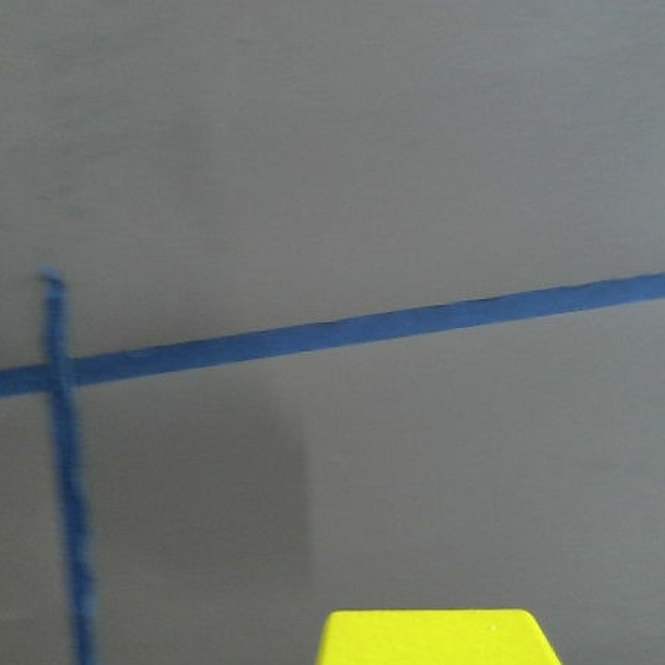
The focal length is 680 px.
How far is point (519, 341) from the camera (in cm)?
24.1
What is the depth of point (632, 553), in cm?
24.3
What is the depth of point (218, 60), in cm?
23.5
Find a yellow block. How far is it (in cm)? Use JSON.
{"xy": [375, 652], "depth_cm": 13.7}
